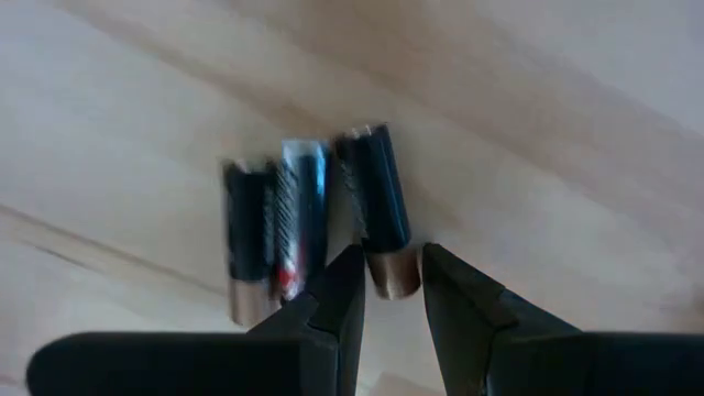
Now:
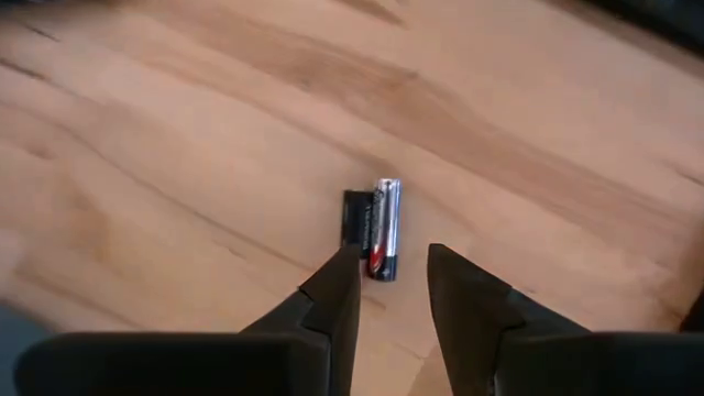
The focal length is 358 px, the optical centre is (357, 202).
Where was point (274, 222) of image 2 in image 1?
[120, 213]
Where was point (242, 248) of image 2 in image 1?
[77, 252]
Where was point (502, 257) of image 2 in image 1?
[492, 262]
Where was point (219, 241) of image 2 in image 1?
[35, 243]
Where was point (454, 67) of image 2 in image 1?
out of view
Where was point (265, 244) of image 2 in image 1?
[113, 247]
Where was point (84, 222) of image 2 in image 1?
out of view
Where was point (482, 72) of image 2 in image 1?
out of view
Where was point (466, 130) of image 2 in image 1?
[451, 45]
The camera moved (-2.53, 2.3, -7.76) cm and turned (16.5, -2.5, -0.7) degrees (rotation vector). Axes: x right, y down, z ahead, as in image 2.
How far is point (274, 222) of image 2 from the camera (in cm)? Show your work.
Match in image 1: (120, 213)
Lens distortion: small
Corrected for the turn = (120, 213) rotated by (-16.5, 2.5, 0.7) degrees = (130, 315)
Disparity in x = 130 - 274 = -144 px
Pixels from centre = 130 - 357 = -227 px
Depth = (focal length × move right - pixels from centre × move ahead) / disparity = (358 × (-2.53) - (-227) × (-7.76)) / (-144) = (-905.74 - 1761.52) / (-144) = -2667.26 / (-144) = 18.5 cm
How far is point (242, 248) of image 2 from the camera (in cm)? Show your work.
Match in image 1: (77, 252)
Lens distortion: small
Corrected for the turn = (77, 252) rotated by (-16.5, 2.5, 0.7) degrees = (78, 357)
Disparity in x = 78 - 242 = -164 px
Pixels from centre = 78 - 357 = -279 px
Depth = (focal length × move right - pixels from centre × move ahead) / disparity = (358 × (-2.53) - (-279) × (-7.76)) / (-164) = (-905.74 - 2165.04) / (-164) = -3070.78 / (-164) = 18.7 cm
